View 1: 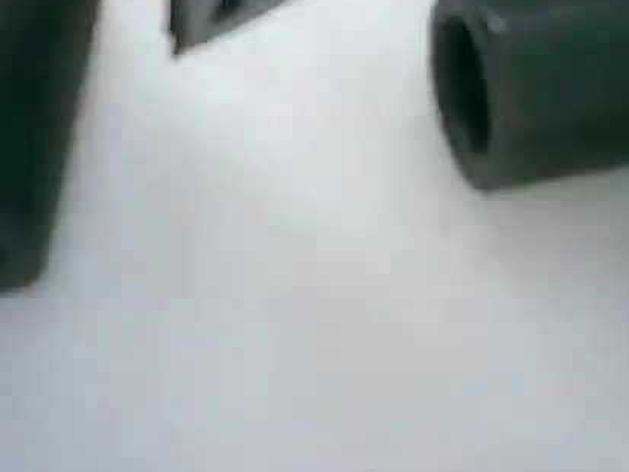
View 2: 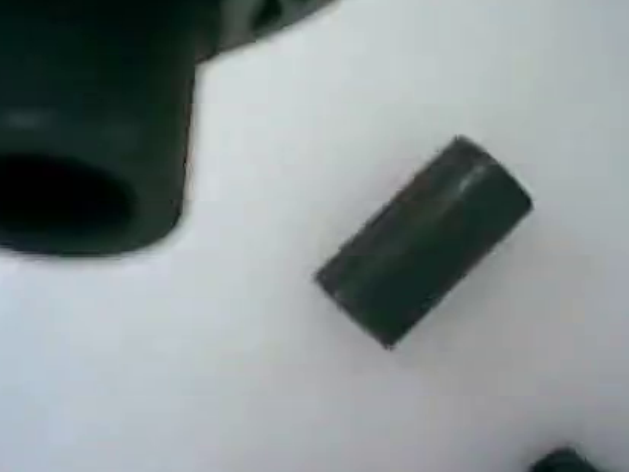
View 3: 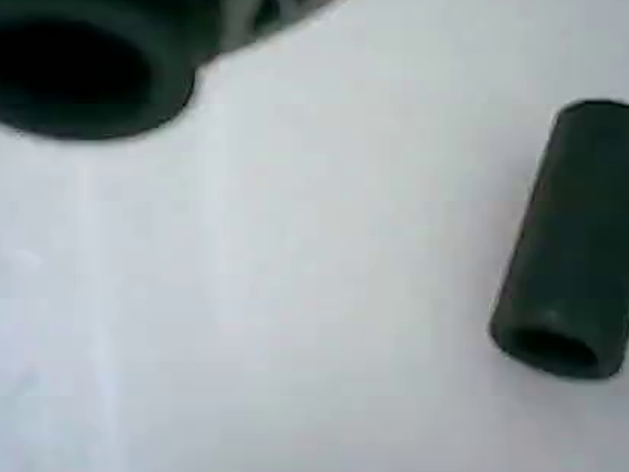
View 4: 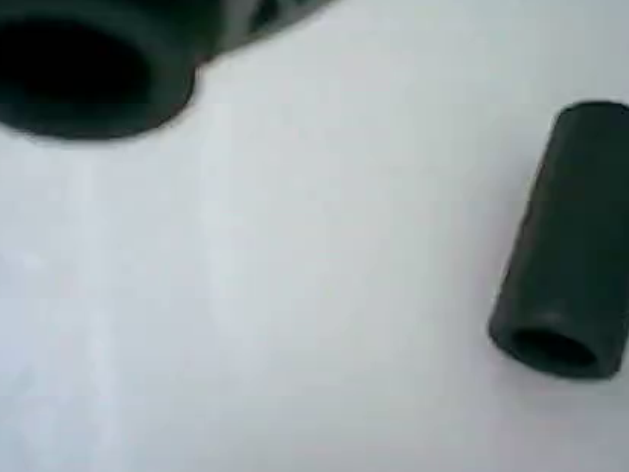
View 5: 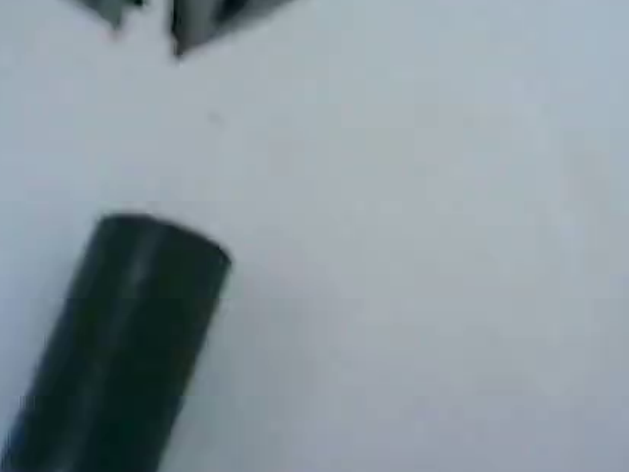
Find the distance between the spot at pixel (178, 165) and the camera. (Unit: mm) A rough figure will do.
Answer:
246
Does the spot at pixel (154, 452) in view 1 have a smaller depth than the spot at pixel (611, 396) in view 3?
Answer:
yes
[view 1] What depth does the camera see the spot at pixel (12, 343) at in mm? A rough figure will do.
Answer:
204
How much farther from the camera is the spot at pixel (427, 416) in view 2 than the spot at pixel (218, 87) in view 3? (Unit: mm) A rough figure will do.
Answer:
49
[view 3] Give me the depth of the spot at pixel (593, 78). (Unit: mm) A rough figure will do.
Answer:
282
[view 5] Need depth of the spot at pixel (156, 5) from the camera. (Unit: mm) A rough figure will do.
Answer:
243
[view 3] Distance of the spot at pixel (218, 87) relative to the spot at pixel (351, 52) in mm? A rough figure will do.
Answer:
54
